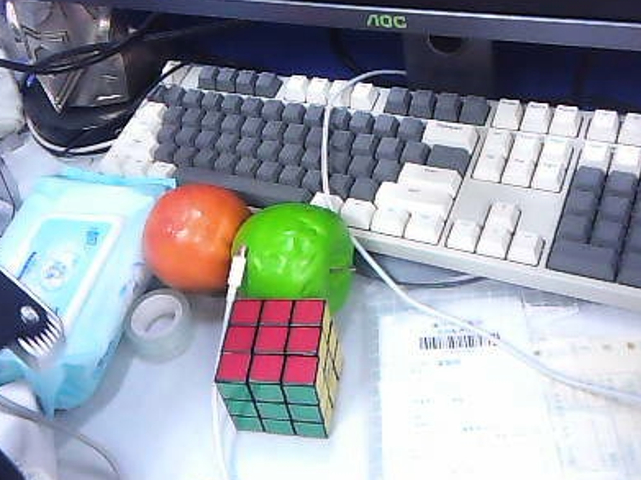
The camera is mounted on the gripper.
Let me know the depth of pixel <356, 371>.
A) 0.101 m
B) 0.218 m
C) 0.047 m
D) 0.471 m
D

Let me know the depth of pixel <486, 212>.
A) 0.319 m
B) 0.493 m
B

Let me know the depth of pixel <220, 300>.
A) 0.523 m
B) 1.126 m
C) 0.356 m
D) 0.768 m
A

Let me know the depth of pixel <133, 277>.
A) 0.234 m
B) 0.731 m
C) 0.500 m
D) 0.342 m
C

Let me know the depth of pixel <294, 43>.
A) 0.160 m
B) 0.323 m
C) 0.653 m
C

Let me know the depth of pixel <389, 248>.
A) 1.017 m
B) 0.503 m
B

